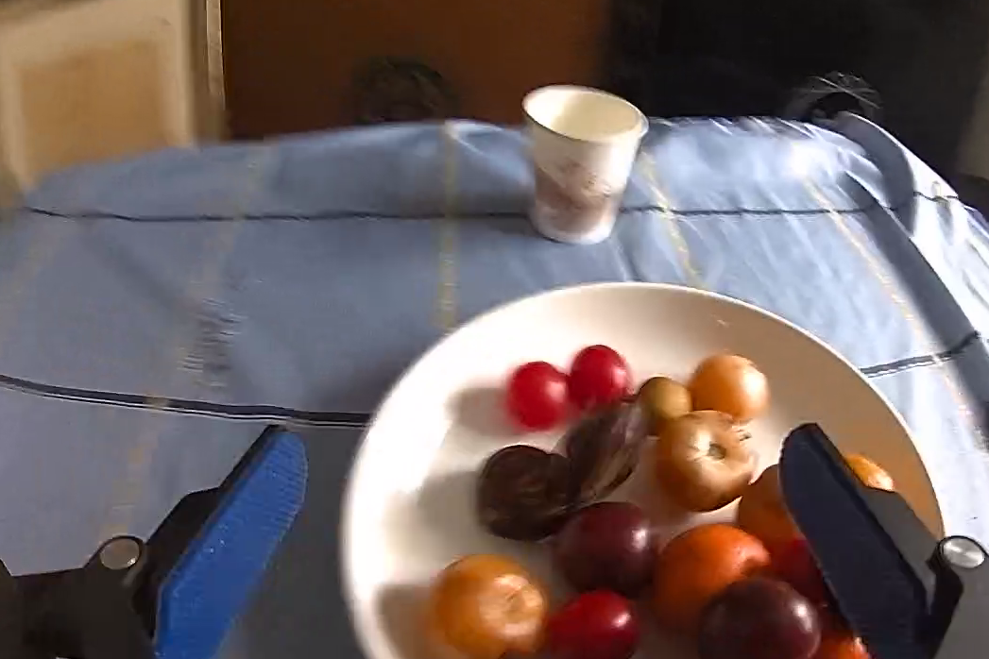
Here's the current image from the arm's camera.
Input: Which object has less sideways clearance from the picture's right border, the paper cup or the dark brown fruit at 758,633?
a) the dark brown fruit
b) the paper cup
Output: a
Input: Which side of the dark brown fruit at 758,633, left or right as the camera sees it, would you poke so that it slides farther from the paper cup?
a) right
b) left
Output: b
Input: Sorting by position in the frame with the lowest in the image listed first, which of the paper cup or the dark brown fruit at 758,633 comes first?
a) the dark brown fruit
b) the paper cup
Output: a
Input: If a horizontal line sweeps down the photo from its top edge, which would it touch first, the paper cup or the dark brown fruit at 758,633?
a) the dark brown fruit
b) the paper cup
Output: b
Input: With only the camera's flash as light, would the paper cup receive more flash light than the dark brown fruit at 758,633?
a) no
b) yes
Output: a
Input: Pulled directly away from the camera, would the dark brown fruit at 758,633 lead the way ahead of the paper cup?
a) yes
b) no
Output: b
